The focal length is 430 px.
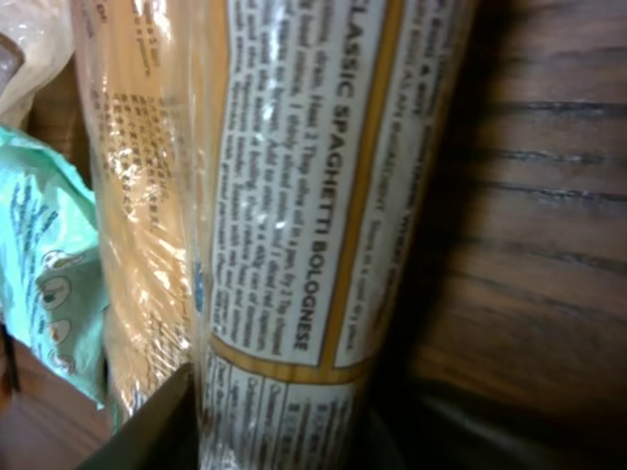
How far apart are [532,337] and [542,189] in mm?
25

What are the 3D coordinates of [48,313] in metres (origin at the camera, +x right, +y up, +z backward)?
(-0.093, -0.028, -0.140)

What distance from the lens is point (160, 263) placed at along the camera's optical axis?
0.302 feet

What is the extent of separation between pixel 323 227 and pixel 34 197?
106mm

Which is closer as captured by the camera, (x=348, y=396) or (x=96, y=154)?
(x=348, y=396)

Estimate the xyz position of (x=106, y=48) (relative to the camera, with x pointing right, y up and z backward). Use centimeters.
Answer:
(-4.3, 3.8, -8.3)

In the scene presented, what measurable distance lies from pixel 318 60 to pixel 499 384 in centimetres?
6.5

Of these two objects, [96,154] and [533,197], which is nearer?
[533,197]

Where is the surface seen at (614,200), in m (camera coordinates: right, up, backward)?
(0.043, 0.005, -0.065)

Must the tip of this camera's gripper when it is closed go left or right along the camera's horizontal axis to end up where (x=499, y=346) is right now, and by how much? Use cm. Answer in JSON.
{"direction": "right", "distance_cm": 4.2}

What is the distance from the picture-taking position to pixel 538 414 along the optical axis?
7.6 centimetres

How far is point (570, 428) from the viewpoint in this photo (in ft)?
0.241

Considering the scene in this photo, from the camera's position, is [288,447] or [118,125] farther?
[118,125]

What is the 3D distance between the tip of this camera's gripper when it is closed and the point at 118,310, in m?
0.046

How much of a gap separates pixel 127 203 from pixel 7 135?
0.211 ft

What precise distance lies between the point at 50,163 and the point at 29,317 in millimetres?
63

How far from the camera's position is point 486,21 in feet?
0.228

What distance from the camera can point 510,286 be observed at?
0.075 m

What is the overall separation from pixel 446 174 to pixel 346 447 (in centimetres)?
5.1

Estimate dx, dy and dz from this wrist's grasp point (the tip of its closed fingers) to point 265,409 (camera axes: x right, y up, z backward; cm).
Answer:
(0.2, 0.8, 3.0)

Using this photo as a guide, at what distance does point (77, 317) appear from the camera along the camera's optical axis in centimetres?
14.9

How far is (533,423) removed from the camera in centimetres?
7.7

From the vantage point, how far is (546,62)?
0.217 ft

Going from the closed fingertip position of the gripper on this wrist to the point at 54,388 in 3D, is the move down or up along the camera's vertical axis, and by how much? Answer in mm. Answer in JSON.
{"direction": "down", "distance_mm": 53}

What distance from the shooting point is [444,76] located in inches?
2.14
